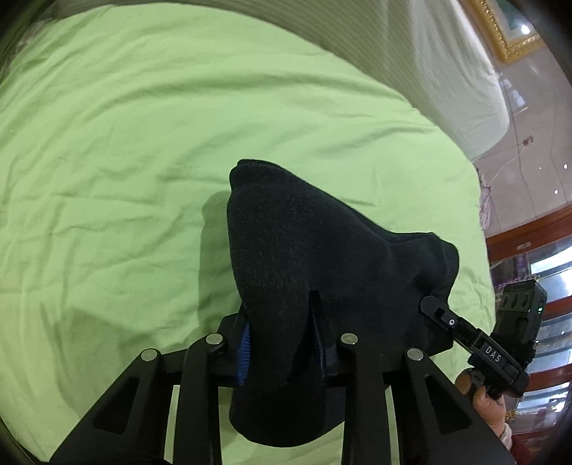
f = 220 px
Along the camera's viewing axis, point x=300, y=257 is 5 inches out.
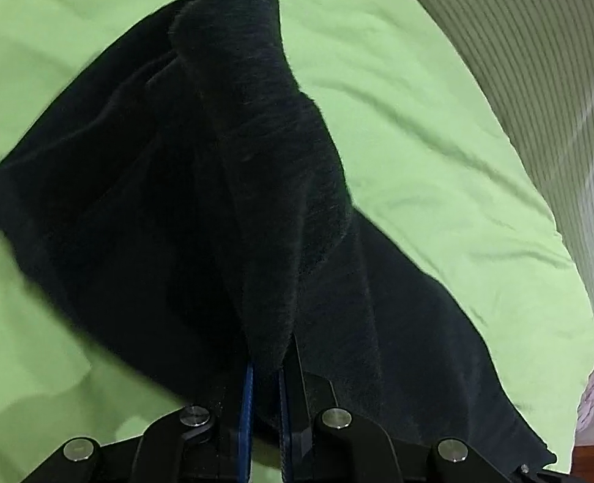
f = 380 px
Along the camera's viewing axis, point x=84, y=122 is 5 inches out.
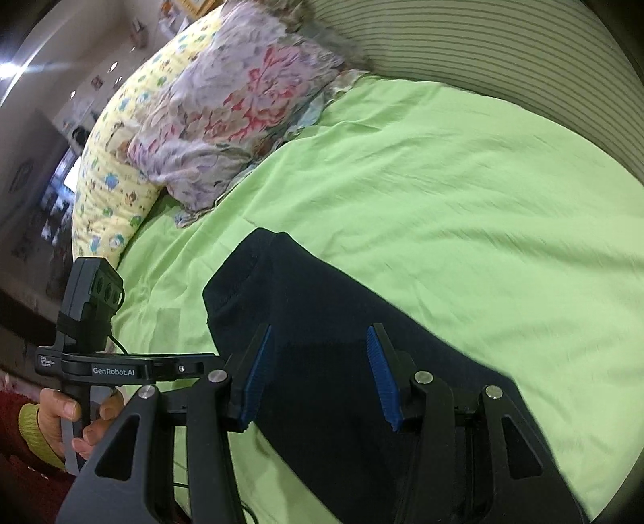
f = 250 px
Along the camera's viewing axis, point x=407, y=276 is 7 inches out.
